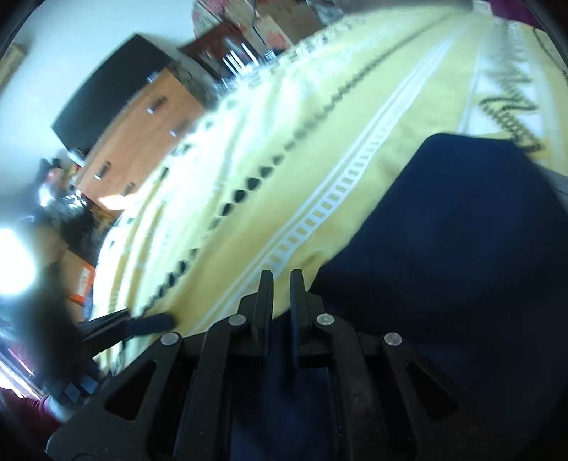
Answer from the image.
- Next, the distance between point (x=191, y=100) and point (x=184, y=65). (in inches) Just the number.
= 19.1
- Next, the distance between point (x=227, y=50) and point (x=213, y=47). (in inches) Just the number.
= 4.3
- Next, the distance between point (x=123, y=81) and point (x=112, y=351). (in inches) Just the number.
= 58.3
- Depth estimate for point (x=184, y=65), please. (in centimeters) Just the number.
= 108.7
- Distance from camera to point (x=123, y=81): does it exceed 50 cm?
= Yes
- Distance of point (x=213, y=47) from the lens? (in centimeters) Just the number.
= 113.1
